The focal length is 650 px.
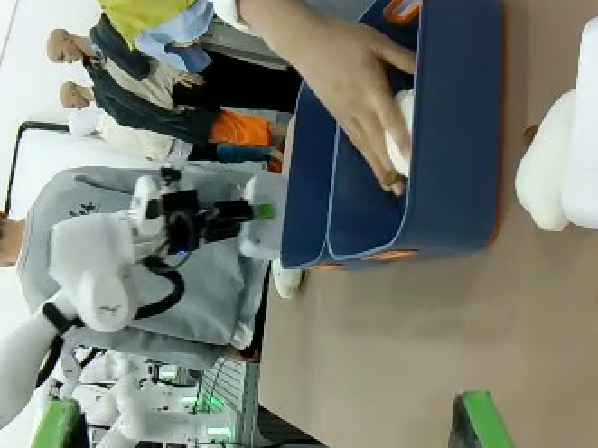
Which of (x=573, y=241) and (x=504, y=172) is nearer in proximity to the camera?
(x=573, y=241)

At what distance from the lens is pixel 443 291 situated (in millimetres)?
645

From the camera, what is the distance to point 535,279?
0.503 metres

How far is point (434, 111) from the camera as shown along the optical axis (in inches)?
21.38

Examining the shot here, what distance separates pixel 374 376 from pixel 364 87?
1.177ft

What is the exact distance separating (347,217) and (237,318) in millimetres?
1230

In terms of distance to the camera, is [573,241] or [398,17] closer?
[573,241]

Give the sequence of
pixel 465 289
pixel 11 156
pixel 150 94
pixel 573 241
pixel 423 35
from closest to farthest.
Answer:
pixel 573 241
pixel 423 35
pixel 465 289
pixel 150 94
pixel 11 156

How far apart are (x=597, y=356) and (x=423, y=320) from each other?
274mm

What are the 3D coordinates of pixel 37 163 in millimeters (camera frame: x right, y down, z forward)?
(-2090, -483, 4925)

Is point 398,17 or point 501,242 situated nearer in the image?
point 501,242

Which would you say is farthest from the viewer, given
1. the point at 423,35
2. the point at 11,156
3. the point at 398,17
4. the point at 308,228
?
the point at 11,156

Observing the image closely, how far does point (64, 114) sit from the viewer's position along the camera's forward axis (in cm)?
499.0

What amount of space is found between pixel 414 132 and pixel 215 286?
4.431ft

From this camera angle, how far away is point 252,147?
181.08 inches

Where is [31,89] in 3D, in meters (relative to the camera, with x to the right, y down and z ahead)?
(-2.163, -1.085, 4.917)

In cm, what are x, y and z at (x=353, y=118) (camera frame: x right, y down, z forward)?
(5.1, -10.0, 61.3)

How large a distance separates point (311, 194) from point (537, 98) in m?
0.433

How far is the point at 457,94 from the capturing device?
556 millimetres

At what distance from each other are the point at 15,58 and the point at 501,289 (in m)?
5.191

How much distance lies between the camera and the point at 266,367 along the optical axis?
1.261 m

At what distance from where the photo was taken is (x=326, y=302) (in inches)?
38.73

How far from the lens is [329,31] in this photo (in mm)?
613
